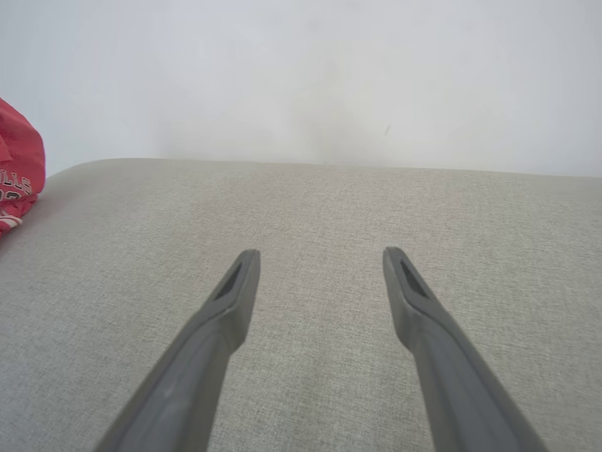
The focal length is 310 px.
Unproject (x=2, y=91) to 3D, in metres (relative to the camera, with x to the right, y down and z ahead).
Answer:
(-0.738, -0.332, 0.813)

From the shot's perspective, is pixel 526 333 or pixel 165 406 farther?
pixel 526 333

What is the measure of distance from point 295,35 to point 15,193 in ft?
1.478

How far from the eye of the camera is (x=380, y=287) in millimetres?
223

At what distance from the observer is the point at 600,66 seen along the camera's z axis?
14.56 inches

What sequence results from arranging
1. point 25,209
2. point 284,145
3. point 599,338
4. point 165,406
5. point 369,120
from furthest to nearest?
point 284,145
point 369,120
point 25,209
point 599,338
point 165,406

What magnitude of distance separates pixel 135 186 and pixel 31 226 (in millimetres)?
126

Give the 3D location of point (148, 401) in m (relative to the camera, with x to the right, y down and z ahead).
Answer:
(-0.029, 0.034, 0.058)

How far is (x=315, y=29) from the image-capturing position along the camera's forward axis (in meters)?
0.485

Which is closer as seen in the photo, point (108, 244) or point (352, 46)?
point (108, 244)

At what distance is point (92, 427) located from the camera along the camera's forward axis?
18.6 centimetres

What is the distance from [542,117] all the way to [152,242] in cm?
54.8

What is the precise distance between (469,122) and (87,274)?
53.8 cm

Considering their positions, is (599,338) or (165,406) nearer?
(165,406)

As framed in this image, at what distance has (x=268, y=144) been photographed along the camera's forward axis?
62.7 centimetres

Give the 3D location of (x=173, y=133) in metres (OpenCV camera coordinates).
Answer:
(-0.271, -0.197, 0.698)

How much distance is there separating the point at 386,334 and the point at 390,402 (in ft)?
0.140

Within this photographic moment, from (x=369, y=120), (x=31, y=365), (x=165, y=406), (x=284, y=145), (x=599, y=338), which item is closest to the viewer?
(x=165, y=406)

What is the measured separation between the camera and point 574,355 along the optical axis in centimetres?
15.8

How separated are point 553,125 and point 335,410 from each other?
515 mm

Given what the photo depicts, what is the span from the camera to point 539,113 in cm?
42.6

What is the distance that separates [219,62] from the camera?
572 mm

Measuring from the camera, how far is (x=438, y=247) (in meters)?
0.247
